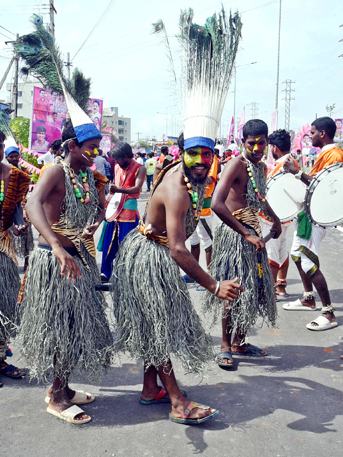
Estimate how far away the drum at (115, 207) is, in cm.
651.2
